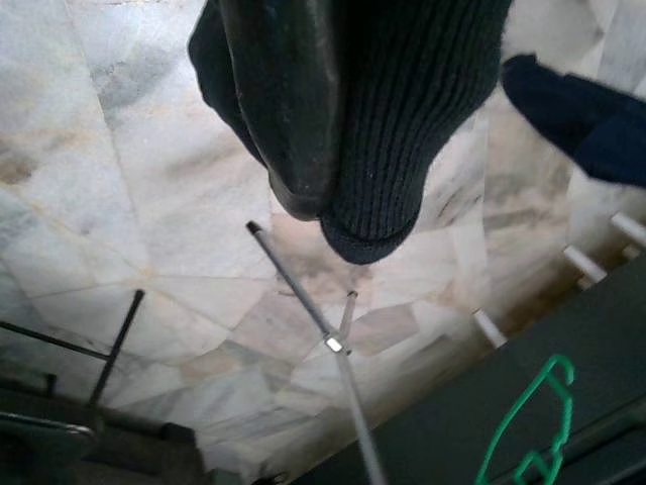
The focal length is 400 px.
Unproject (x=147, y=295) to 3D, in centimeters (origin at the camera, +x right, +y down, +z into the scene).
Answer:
(-48.2, 12.7, 109.2)

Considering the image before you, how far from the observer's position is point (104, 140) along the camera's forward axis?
2.723 feet

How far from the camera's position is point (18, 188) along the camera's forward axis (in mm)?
840

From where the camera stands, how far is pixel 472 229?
50.37 inches

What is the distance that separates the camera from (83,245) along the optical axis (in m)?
0.952

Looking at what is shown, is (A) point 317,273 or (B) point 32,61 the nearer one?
(B) point 32,61

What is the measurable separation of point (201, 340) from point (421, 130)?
129.2 cm

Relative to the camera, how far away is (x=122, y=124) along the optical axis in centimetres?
82.2

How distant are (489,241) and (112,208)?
3.640ft

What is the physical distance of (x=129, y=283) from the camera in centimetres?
105.2

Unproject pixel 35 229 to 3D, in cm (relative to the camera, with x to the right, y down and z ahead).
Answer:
(-65.2, -4.2, 90.0)

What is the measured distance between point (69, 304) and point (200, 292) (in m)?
0.328

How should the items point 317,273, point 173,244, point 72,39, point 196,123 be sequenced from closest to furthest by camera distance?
1. point 72,39
2. point 196,123
3. point 173,244
4. point 317,273

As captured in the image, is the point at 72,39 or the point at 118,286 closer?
the point at 72,39

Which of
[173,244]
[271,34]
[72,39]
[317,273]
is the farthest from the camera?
[317,273]

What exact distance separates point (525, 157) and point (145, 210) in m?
1.031

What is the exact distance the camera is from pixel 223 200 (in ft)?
3.229

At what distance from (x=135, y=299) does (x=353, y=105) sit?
3.645ft

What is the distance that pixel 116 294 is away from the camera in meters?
1.063

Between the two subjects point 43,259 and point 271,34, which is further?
point 43,259

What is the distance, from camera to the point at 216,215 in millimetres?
1003

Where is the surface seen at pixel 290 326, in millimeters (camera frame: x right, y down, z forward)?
(-116, 256, 1329)

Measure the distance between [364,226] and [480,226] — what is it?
1291 mm
